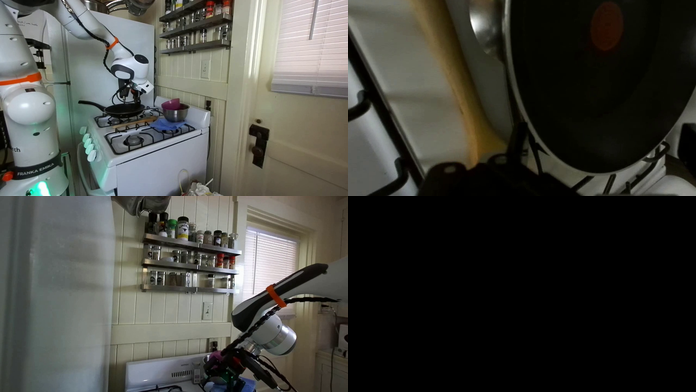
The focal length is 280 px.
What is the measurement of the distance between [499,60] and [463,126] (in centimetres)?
6.3

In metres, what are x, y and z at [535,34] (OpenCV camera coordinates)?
(0.011, -0.050, 0.221)

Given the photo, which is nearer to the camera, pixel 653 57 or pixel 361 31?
pixel 361 31

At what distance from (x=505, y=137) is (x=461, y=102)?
0.06m

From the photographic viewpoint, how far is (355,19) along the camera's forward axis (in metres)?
0.18

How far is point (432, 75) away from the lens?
0.713ft

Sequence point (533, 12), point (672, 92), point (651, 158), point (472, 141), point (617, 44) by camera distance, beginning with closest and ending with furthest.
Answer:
point (533, 12), point (472, 141), point (617, 44), point (672, 92), point (651, 158)

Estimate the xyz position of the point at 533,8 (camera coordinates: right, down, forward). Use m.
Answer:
(0.009, -0.068, 0.214)

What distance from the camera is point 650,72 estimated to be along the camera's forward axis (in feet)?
1.07

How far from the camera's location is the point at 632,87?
322 millimetres

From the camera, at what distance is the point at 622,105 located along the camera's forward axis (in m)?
0.32

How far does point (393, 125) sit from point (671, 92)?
29.1 centimetres

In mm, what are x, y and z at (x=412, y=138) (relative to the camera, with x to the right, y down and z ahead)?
(-83, 31, 222)

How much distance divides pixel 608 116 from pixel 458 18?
0.607ft

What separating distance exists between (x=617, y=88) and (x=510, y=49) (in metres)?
0.18

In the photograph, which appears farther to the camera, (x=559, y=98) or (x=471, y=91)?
(x=559, y=98)

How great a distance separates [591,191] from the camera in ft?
1.28

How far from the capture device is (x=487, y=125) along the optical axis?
0.24 meters

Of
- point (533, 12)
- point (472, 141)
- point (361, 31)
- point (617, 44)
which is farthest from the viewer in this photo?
point (617, 44)

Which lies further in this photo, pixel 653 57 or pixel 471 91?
pixel 653 57

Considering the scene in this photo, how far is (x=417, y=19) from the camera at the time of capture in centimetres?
19.9

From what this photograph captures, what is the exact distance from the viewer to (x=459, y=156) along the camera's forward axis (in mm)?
248

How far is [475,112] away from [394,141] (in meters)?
0.06
